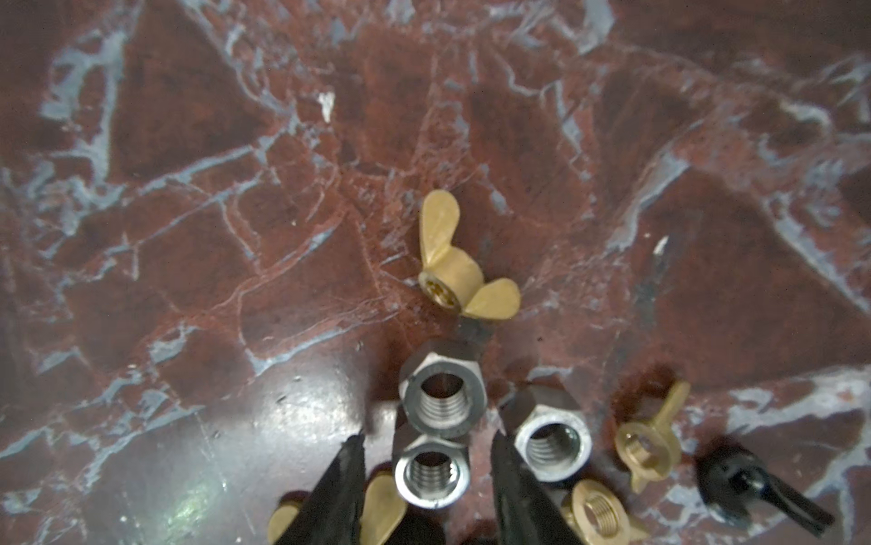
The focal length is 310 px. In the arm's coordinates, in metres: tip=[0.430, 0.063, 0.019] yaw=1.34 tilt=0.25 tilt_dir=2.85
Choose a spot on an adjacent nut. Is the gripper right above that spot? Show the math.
Adjacent nut: pixel (437, 475)
Spot straight below the gripper: (420, 450)
Gap right in the picture ≈ 0.005 m
Gap up in the picture ≈ -0.012 m
Picture right, in the arm's axes = (cos(yaw), sin(yaw)) = (cos(1.34), sin(1.34)) = (0.229, 0.973)
Picture up, in the arm's axes = (-sin(yaw), cos(yaw)) = (-0.973, 0.229)
Move = gap right × picture right + gap up × picture up = 0.005 × (0.229, 0.973) + (-0.012) × (-0.973, 0.229) = (0.013, 0.002) m
Goal = tip + move = (0.430, 0.063) + (0.013, 0.002) = (0.443, 0.065) m
Length of the move = √(0.013² + 0.002²) = 0.013 m
Lined up (within 0.02 m)? 0.013 < 0.02, so yes
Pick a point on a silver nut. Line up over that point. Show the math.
Silver nut: pixel (542, 418)
Spot straight below the gripper: (420, 450)
Gap right in the picture ≈ 0.035 m
Gap up in the picture ≈ 0.011 m
Picture right, in the arm's axes = (cos(yaw), sin(yaw)) = (cos(1.34), sin(1.34)) = (0.229, 0.973)
Picture up, in the arm's axes = (-sin(yaw), cos(yaw)) = (-0.973, 0.229)
Move = gap right × picture right + gap up × picture up = 0.035 × (0.229, 0.973) + 0.011 × (-0.973, 0.229) = (-0.003, 0.037) m
Goal = tip + move = (0.430, 0.063) + (-0.003, 0.037) = (0.427, 0.100) m
Length of the move = √((-0.003)² + 0.037²) = 0.037 m
Already lined up (within 0.02 m)? 0.037 ≥ 0.02, so no
